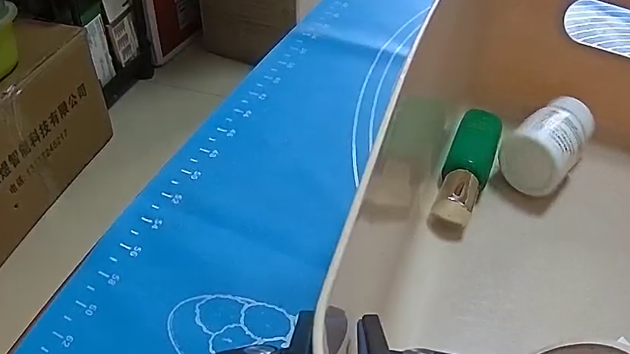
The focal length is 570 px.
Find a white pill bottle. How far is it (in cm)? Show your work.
Pixel: (540, 151)
Opposite edges: (525, 119), (570, 170)
Span in pixels = sqrt((570 - 525)**2 + (170 - 119)**2) = 68 px
True span ~ 3.7 cm
Distance = focal length * true span / span in pixels = 570 * 3.7 / 68 = 31.0 cm
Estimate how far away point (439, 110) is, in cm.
25.3
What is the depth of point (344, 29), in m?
0.418
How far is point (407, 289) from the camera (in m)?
0.251
